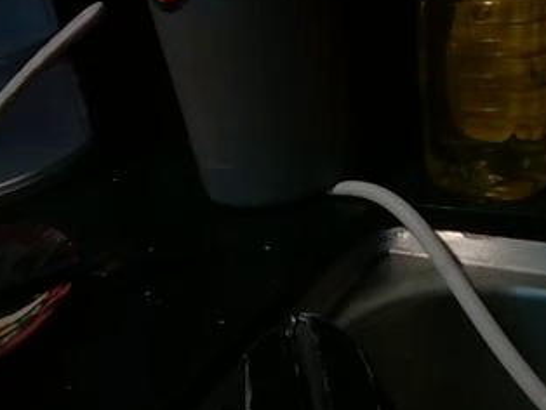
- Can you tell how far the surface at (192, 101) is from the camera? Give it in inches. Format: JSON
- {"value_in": 18.0}
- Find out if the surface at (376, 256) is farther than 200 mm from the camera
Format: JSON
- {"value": true}
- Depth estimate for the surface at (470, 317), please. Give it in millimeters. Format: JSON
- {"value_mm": 391}
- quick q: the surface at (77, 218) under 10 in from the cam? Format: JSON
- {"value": false}
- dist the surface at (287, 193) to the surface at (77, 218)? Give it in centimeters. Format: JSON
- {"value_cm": 16.4}
